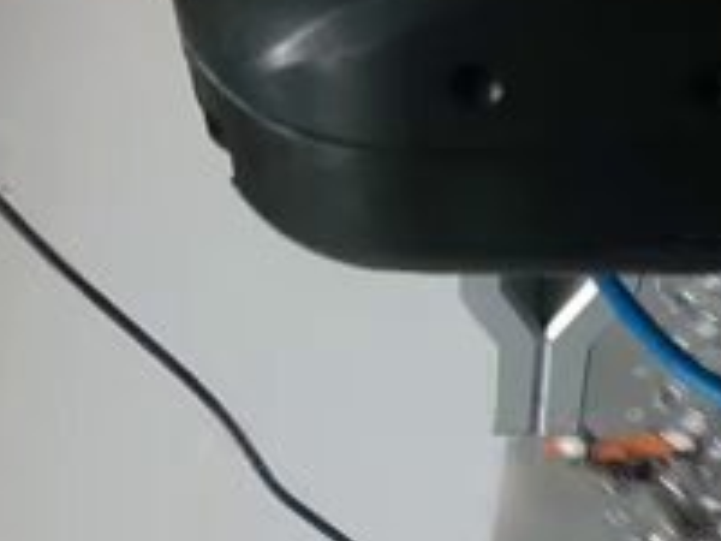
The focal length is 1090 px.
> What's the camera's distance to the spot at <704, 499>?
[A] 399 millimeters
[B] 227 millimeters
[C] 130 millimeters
A
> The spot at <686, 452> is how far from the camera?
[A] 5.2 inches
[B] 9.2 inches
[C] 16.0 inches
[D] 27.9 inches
C
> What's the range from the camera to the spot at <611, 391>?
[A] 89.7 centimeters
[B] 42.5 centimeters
B
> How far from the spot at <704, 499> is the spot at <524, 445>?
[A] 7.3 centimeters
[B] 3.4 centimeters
A
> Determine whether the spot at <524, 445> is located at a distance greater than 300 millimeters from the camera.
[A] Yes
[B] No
A
